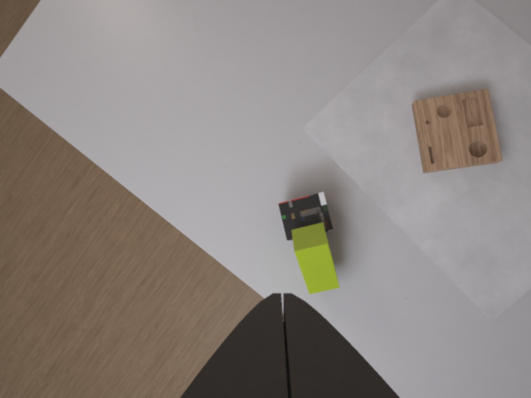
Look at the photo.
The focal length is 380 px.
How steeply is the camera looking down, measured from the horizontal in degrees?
78
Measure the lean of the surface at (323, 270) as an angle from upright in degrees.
46
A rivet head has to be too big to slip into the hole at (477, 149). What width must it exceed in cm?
2
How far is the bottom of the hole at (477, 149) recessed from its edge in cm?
1
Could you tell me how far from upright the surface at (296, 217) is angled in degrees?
90
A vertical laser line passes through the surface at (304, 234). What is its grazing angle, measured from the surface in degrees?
44
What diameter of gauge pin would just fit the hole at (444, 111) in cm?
2
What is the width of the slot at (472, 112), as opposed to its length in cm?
2
